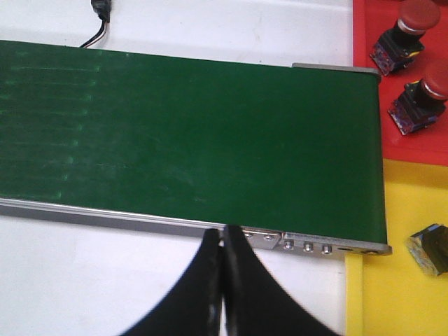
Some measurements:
Q: Using camera axes x right, y down, z forward, what displacement in inches would take the gripper's fingertips to the red mushroom-head button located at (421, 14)?
A: (7.1, -6.5, 8.0)
